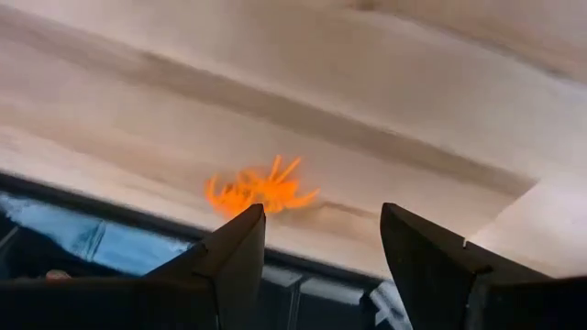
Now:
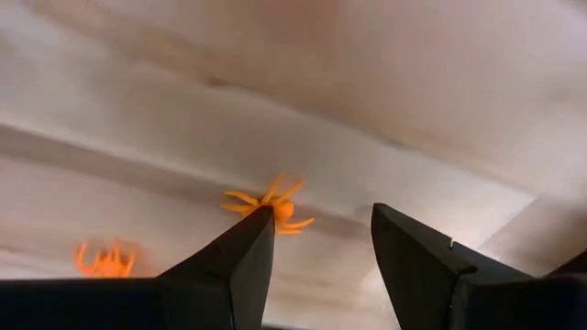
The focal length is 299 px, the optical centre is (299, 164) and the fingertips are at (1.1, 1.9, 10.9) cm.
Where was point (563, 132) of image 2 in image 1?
out of view
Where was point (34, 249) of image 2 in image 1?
[175, 181]
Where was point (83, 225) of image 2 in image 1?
[218, 157]
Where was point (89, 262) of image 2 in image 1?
[215, 195]
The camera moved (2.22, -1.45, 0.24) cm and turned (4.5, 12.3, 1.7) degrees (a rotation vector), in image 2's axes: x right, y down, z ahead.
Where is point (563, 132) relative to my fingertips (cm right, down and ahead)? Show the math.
In image 1: out of view, so can't triangulate
Depth ≈ 9.5 cm
Right of the camera = (x - centre x) * depth / focal length = (563 - 299) * 9.5 / 299 = 8.4 cm
Down from the camera = (y - centre y) * depth / focal length = (132 - 164) * 9.5 / 299 = -1.0 cm
Offset = (right, down, depth) - fingertips = (8.4, -1.0, 9.5) - (1.1, 1.9, 10.9) = (7.3, -2.9, -1.4) cm
Between the fingers? no
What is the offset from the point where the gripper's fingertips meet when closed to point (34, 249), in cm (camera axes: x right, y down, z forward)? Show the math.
In image 1: (175, 181)
Lens distortion: small
With the camera's turn undone = (175, 181) rotated by (-4.5, -12.3, -1.7) degrees = (90, 214)
Parallax in x = 90 - 34 = 56 px
Pixels from centre = 90 - 299 = -209 px
Depth = (focal length * move right - pixels from centre * move ahead) / parallax = (299 * 2.22 - (-209) * 0.24) / 56 = (663.78 - (-50.16)) / 56 = 713.94 / 56 = 12.7 cm
Right of the camera ≈ -11.4 cm
Down from the camera ≈ 3.7 cm
Offset = (right, down, depth) - fingertips = (-11.4, 3.7, 12.7) - (1.1, 1.9, 10.9) = (-12.5, 1.8, 1.8) cm
Between the fingers? no
